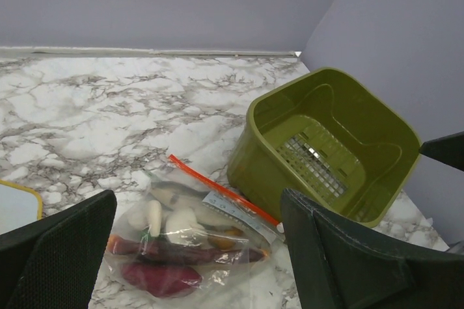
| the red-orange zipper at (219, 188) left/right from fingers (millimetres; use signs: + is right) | +24 |
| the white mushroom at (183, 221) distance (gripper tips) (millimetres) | 289 |
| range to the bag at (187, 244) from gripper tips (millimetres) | 276 |
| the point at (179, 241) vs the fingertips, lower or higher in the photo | lower |
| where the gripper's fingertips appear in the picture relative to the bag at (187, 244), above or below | above |
